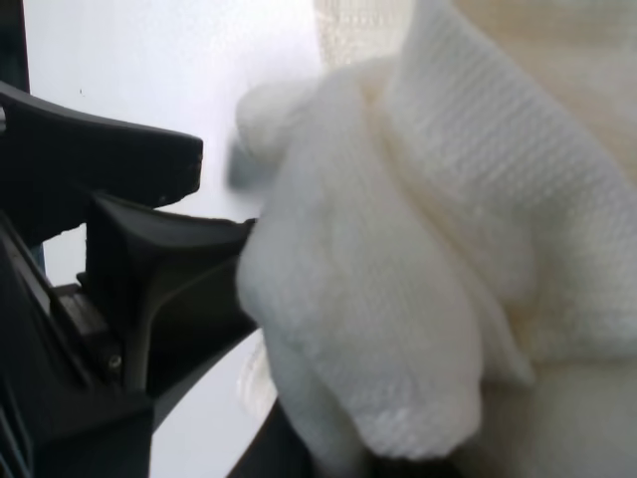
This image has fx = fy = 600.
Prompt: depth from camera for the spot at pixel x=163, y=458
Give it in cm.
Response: about 31.6 cm

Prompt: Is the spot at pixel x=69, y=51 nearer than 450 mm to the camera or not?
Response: yes

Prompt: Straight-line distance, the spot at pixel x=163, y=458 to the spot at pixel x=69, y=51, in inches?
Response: about 8.3 in

